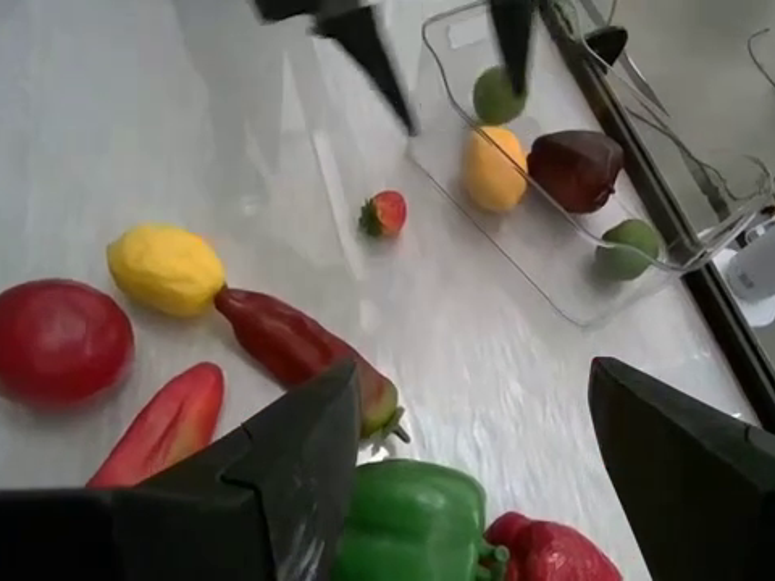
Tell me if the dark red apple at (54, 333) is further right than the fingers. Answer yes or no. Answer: No
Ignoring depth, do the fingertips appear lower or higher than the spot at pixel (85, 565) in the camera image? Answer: Higher
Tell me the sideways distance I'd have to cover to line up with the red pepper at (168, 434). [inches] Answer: 5.6 in left
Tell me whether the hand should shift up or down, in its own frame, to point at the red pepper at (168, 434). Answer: Down
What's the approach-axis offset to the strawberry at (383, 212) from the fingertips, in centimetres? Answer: Around 28.1 cm
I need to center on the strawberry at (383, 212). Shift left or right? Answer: Left
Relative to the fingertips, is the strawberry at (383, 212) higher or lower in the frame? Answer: Higher
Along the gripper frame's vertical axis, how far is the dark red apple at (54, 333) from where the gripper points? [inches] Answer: 1.9 in down
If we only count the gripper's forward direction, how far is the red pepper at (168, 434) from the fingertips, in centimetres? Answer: Around 12.5 cm
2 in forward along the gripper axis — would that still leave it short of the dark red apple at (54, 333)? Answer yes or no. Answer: Yes
